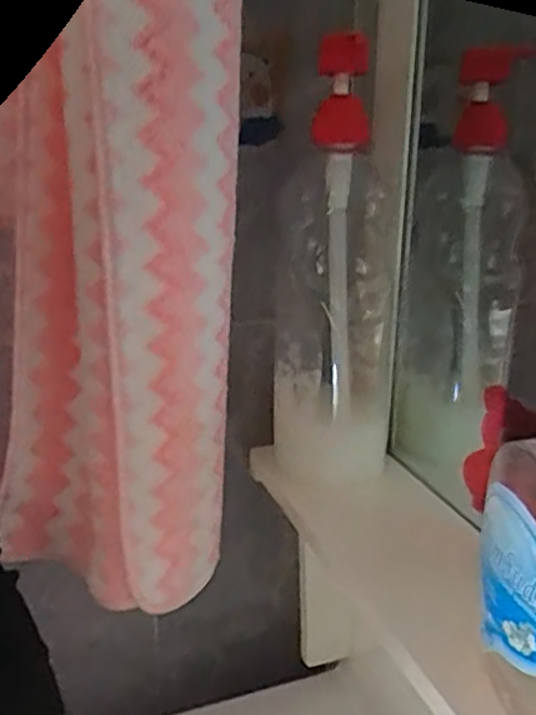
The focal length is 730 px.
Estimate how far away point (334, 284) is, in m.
0.46
